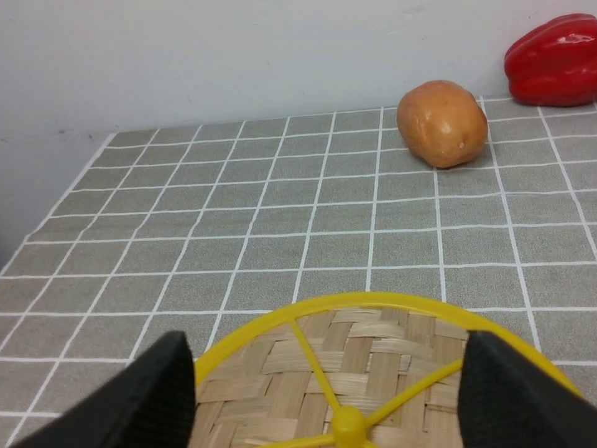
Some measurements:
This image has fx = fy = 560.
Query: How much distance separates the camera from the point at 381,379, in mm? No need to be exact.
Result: 257
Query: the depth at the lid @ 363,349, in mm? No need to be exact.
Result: 278
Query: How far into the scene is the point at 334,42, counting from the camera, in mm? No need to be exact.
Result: 562
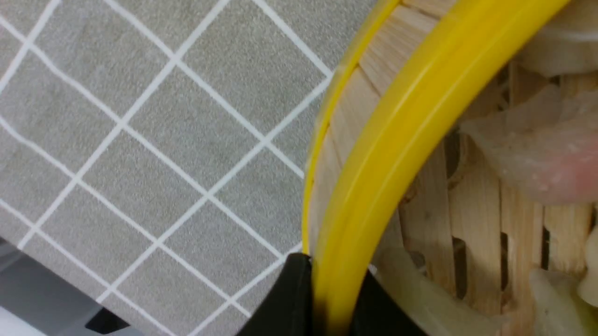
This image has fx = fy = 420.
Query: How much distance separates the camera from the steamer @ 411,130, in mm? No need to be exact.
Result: 67
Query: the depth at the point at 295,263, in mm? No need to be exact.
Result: 107
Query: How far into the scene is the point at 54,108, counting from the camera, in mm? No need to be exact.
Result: 211
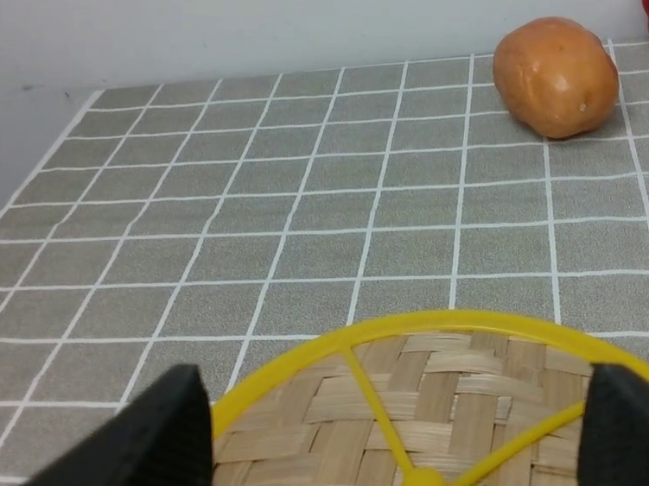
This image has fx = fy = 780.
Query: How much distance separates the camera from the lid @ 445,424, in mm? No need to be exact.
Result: 262
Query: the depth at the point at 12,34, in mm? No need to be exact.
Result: 651
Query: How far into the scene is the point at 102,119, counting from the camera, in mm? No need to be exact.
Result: 616
